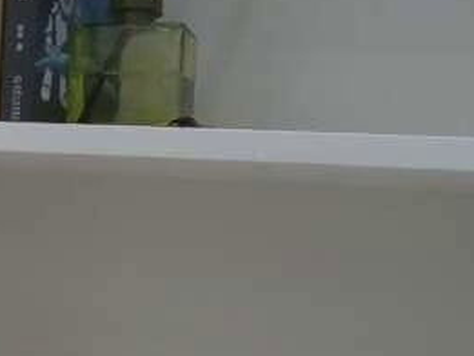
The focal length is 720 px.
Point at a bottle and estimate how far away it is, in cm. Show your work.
Pixel: (133, 62)
Endpoints: (71, 51), (195, 57)
Size in the image = sqrt((195 - 71)**2 + (57 - 51)**2) = 124 px
Physical size ~ 9.3 cm
Depth = focal length * physical size / size in the image = 720 * 9.3 / 124 = 54.0 cm
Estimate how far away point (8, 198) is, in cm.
68.6
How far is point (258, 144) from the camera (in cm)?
40.1
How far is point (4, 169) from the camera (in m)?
0.64
